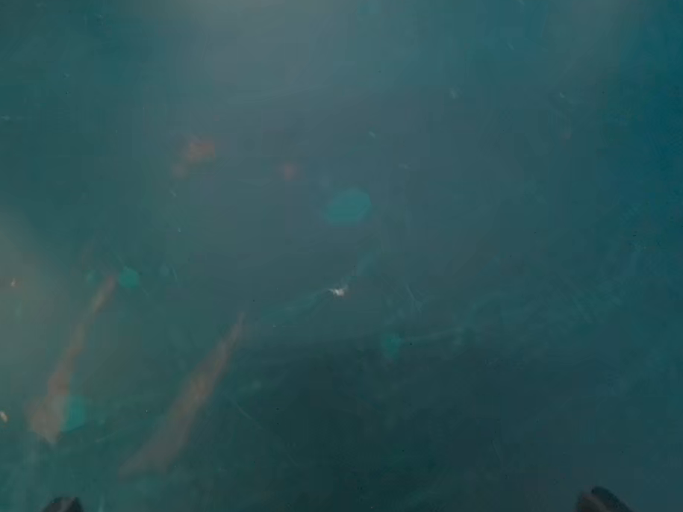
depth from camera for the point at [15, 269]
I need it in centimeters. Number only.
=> 18.6
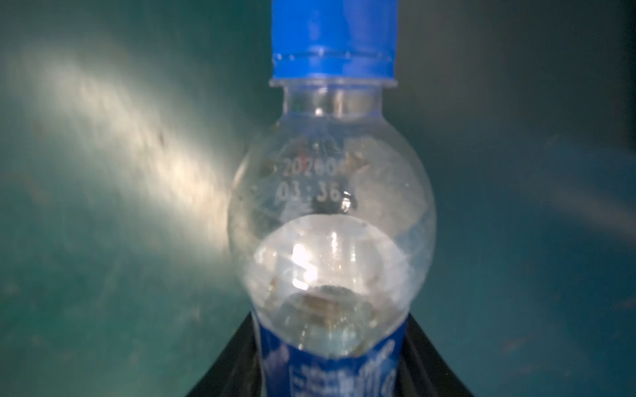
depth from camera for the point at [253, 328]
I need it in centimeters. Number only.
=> 7.3
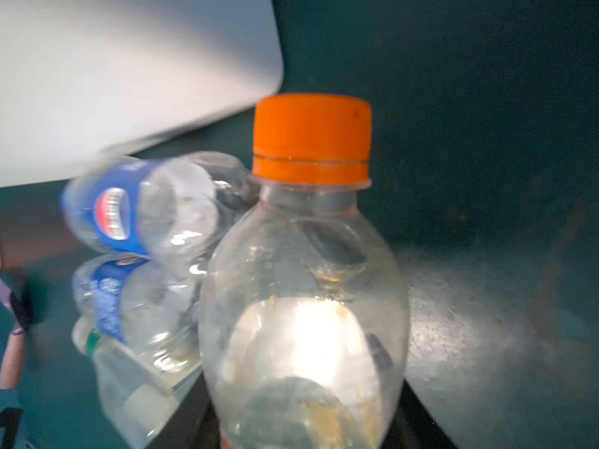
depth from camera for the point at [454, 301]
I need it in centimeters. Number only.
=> 12.6
